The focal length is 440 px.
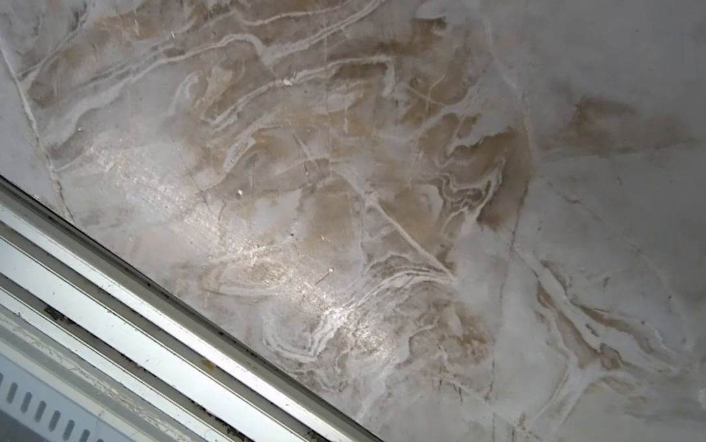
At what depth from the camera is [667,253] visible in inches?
8.64

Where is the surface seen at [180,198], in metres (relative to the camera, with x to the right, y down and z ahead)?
(-0.095, -0.010, 0.236)

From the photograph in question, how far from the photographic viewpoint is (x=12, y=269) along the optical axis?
0.828ft

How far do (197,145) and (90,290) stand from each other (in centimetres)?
10.9

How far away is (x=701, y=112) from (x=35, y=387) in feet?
1.283

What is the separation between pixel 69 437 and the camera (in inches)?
10.46

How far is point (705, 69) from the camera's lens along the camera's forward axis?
0.682 feet

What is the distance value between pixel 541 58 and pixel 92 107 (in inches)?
8.78

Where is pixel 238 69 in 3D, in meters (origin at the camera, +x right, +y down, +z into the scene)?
(-0.057, -0.068, 0.224)

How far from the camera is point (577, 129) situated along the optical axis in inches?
8.48

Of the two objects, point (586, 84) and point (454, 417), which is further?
point (454, 417)

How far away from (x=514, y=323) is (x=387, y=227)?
3.23 inches

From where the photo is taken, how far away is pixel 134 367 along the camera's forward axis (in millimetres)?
262

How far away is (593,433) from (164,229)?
26.0cm

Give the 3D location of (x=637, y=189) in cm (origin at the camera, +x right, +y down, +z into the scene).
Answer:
(13.2, -1.2, 21.7)

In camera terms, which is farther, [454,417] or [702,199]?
[454,417]

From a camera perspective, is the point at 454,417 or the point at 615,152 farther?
the point at 454,417

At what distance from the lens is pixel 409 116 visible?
0.221m

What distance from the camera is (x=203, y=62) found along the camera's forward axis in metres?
0.225

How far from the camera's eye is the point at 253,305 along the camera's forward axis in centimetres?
24.2
